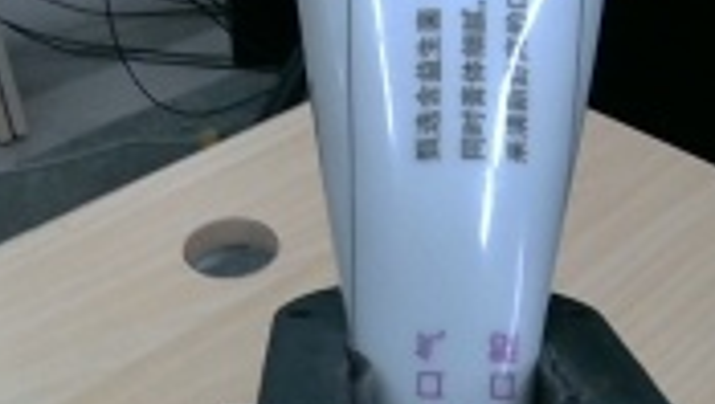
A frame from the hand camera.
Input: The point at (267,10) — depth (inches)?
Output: roughly 71.4 inches
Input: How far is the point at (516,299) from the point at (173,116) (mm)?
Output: roughly 1773 millimetres
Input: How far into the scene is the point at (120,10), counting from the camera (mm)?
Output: roughly 2120 millimetres
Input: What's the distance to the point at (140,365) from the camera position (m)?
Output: roughly 0.395 metres
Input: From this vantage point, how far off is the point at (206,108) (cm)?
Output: roughly 183.5 centimetres
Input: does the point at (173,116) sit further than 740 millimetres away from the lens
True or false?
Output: true
